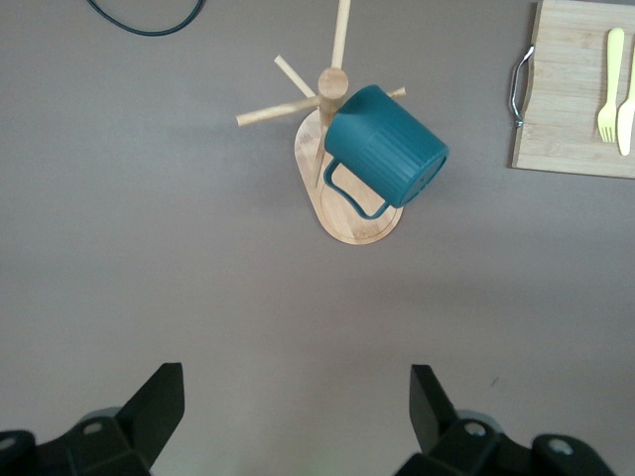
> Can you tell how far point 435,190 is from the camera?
approx. 60.2 centimetres
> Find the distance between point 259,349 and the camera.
approx. 64.2 centimetres
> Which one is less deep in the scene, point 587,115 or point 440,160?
point 440,160
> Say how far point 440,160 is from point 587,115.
approx. 37.2 centimetres
